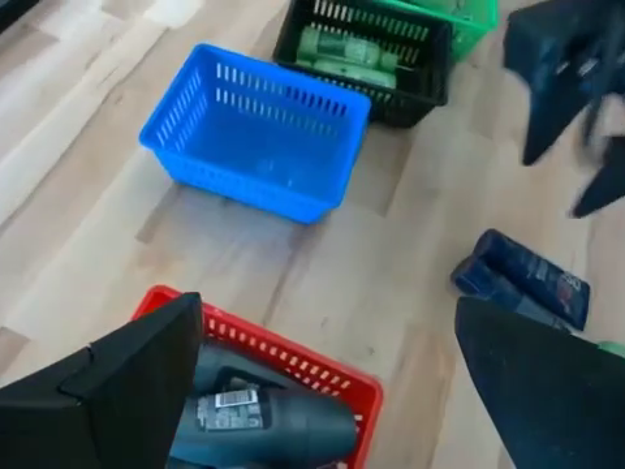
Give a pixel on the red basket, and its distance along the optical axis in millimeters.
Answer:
[320,378], 256 millimeters

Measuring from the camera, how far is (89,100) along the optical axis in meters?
0.391

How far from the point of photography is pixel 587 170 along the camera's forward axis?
45.4 cm

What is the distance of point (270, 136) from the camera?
39.1 centimetres

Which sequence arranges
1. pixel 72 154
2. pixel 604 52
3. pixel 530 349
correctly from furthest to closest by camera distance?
pixel 72 154 > pixel 604 52 > pixel 530 349

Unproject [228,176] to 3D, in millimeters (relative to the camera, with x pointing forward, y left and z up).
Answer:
(310, 62, 43)

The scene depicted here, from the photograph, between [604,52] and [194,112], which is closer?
[604,52]

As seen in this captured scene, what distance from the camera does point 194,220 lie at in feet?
1.139

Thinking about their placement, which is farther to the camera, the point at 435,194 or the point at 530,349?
the point at 435,194

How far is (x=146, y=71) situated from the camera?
1.391 feet

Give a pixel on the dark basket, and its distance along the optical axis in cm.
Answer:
(374, 59), 42.0 cm

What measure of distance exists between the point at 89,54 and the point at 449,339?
0.441 metres

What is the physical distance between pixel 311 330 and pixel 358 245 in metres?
0.087

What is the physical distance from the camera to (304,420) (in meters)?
0.235

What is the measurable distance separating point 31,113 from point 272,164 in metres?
0.226

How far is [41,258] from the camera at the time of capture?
1.017ft

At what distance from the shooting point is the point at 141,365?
0.232 feet

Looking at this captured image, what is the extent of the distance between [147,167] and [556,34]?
0.312 m

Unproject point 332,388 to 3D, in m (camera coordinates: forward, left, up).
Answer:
(0.258, -0.012, -0.095)
